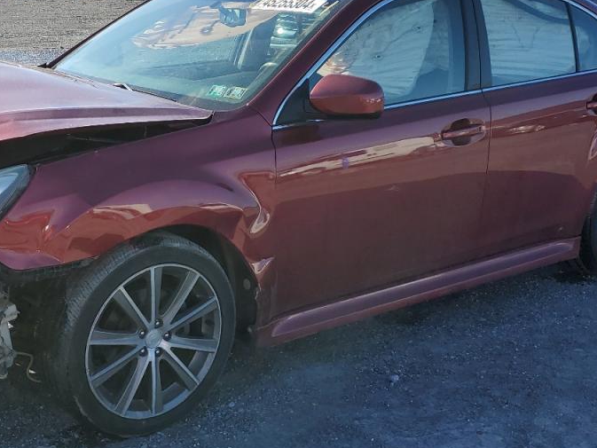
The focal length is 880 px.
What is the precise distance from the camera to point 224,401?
372cm

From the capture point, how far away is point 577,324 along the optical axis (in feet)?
15.5

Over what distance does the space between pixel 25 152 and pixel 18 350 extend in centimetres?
74

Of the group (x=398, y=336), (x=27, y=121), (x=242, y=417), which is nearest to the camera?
(x=27, y=121)

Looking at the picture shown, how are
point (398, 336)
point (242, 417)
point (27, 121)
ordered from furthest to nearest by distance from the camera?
point (398, 336) > point (242, 417) > point (27, 121)

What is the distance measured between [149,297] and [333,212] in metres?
0.89

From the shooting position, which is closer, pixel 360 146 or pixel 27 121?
pixel 27 121

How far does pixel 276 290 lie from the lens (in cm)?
364

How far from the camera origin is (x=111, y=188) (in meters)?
3.09

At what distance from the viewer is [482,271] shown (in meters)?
4.48

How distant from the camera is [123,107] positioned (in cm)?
331

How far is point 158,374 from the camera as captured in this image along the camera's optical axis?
338 cm

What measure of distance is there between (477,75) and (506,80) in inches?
8.4

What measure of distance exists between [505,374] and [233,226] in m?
1.53

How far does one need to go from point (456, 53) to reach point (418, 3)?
312 mm

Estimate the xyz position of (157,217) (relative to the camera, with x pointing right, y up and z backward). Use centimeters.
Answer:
(-51, 2, -319)

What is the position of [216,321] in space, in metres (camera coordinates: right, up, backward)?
(-0.33, -0.38, -3.48)

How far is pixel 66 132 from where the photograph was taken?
3041 mm

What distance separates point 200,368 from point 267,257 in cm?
51

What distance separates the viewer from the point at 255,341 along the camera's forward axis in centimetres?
367

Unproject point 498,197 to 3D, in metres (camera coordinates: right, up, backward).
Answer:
(0.98, 0.13, -4.42)

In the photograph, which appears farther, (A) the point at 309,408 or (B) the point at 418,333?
(B) the point at 418,333

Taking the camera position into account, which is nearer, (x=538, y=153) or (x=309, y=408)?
(x=309, y=408)
